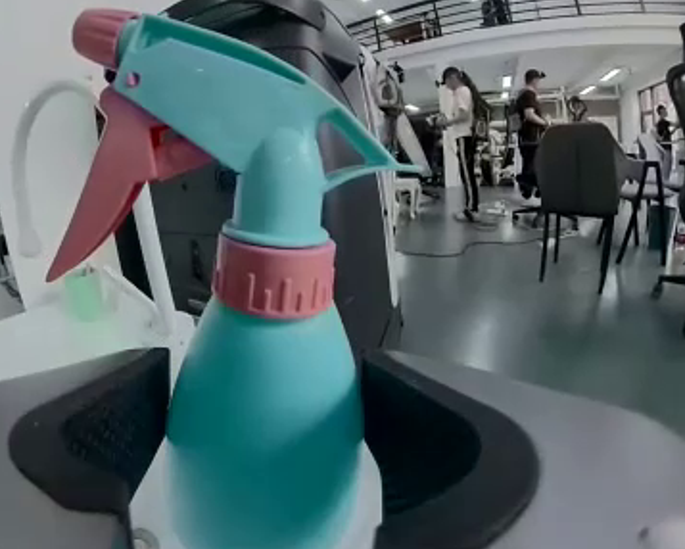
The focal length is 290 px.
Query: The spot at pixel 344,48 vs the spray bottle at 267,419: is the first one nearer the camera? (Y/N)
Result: N
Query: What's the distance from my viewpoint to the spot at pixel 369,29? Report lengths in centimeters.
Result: 502
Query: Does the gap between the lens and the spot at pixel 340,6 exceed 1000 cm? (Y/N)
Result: N
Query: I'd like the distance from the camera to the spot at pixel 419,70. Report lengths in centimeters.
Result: 501
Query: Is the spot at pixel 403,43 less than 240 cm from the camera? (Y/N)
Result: N
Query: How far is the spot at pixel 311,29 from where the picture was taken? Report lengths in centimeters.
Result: 38
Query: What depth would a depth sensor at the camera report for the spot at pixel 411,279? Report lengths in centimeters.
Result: 188
